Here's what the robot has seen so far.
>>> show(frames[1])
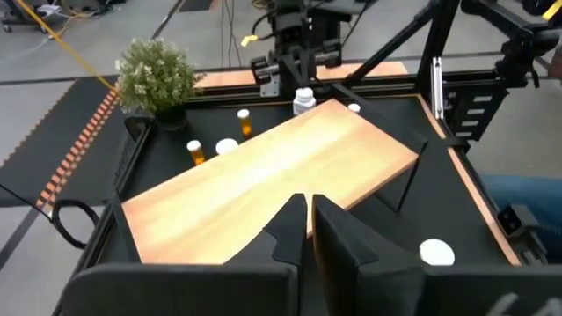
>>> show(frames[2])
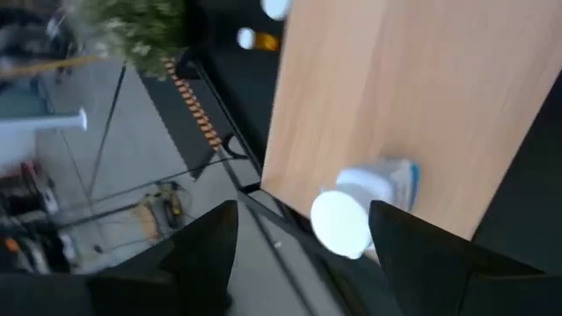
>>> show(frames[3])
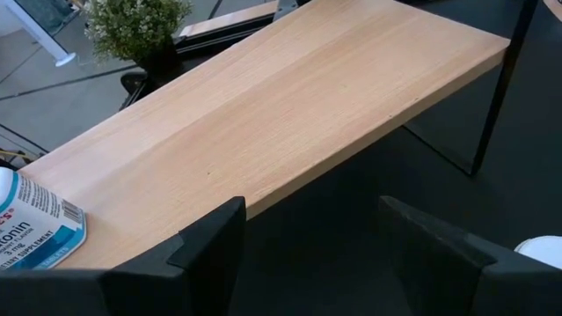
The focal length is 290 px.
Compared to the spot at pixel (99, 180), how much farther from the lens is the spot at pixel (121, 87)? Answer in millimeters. Roughly 2553 mm
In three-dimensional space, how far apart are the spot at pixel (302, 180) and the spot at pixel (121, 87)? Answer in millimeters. Roughly 3126 mm
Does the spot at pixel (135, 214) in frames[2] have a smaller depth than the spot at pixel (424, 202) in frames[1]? Nope
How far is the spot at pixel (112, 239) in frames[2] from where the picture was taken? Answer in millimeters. Roughly 3355 mm
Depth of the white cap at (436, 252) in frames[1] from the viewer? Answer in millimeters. Roughly 399 mm
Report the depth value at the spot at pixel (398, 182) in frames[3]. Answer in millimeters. Roughly 302 mm
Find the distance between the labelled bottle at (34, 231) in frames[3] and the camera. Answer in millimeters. Roughly 168 mm
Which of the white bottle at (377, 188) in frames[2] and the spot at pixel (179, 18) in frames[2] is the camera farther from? The spot at pixel (179, 18) in frames[2]
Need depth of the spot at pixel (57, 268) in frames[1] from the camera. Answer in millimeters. Roughly 1439 mm
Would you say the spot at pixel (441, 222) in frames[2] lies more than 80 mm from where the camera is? Yep
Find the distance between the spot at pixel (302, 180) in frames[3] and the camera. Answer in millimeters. Roughly 171 mm
